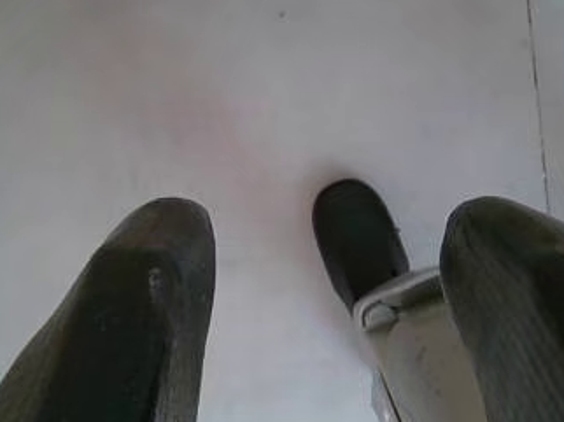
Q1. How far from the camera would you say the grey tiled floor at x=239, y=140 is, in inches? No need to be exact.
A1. 26 inches

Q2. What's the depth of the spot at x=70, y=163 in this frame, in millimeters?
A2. 678 millimeters

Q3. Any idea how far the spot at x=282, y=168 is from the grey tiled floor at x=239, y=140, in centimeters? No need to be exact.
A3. 5 centimeters

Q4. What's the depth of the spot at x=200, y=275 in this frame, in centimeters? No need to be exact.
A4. 9 centimeters

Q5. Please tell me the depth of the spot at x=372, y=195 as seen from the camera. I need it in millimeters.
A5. 659 millimeters

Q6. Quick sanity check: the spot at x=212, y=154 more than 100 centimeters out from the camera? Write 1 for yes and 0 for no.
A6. 0

